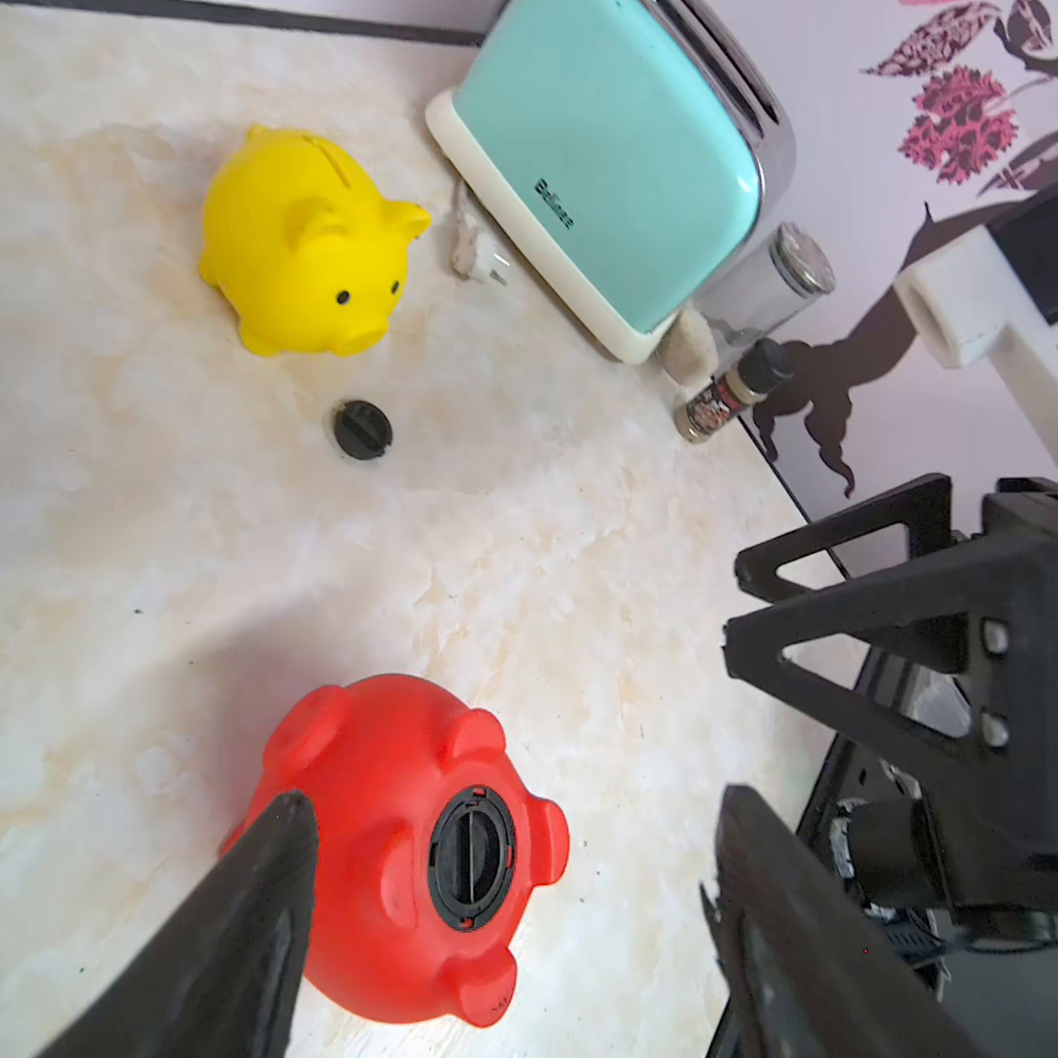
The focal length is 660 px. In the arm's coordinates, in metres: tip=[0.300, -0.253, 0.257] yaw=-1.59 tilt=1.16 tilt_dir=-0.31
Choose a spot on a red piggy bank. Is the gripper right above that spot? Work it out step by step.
Red piggy bank: pixel (438, 839)
Where the gripper would land: (176, 906)
Error right in the image ≈ 0.065 m
Error up in the image ≈ 0.017 m
Image right, in the arm's axes = (cos(yaw), sin(yaw)) = (cos(-1.59), sin(-1.59)) = (-0.019, -1.000)
Image up, in the arm's axes = (-sin(yaw), cos(yaw)) = (1.000, -0.019)
Move = error right × image right + error up × image up = 0.065 × (-0.019, -1.000) + 0.017 × (1.000, -0.019) = (0.016, -0.065) m
New position = tip + move = (0.300, -0.253) + (0.016, -0.065) = (0.316, -0.318) m
Length of the move = √(0.016² + (-0.065)²) = 0.067 m
Lined up (within 0.02 m)? 0.067 ≥ 0.02, so no
